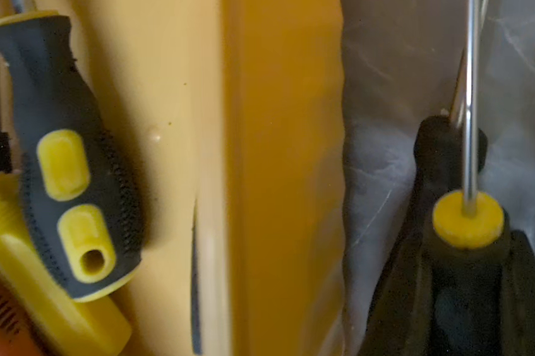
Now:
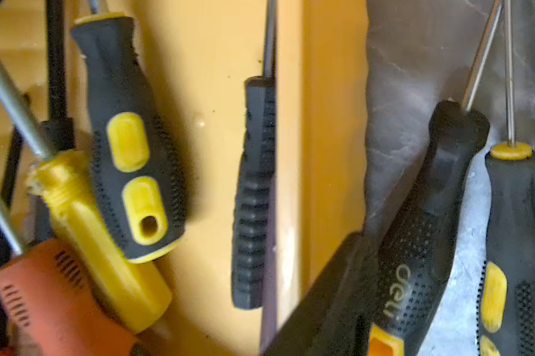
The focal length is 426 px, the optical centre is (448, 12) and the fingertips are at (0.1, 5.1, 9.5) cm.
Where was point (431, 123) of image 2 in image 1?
[416, 144]
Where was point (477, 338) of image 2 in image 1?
out of view
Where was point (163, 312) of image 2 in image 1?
[121, 350]
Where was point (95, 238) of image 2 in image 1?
[32, 275]
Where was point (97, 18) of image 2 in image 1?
[21, 19]
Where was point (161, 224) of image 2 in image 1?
[108, 258]
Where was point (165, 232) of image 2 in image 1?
[114, 267]
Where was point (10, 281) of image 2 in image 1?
out of view
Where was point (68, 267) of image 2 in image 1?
out of view
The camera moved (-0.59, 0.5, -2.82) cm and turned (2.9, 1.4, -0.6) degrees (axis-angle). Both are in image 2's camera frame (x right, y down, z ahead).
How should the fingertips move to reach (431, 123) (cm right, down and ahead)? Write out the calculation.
Match in image 1: (416, 144)
Lens distortion: small
With the camera's turn undone = (416, 144) rotated by (-2.9, -1.4, 0.6) degrees = (403, 168)
Disparity in y = 168 - 123 = 45 px
Pixels from centre = 168 - 12 = 156 px
Depth = (focal length * move down - pixels from centre * move ahead) / disparity = (426 * 0.5 - 156 * (-2.82)) / 45 = (213 - (-439.92)) / 45 = 652.92 / 45 = 14.5 cm
Right of the camera ≈ -0.6 cm
Down from the camera ≈ 3.5 cm
From the fingertips = (right, down, depth) - fingertips = (-0.6, 3.5, 14.5) - (0.1, 5.1, 9.5) = (-0.7, -1.6, 5.0) cm
Is that point where the fingertips would close? no
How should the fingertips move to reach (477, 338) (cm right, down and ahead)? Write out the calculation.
Match in image 1: out of view, so can't triangulate
Estimated depth ≈ 14.7 cm
Right of the camera ≈ 1.0 cm
Down from the camera ≈ 10.5 cm
From the fingertips = (right, down, depth) - fingertips = (1.0, 10.5, 14.7) - (0.1, 5.1, 9.5) = (0.9, 5.4, 5.2) cm
Is that point where the fingertips would close? no
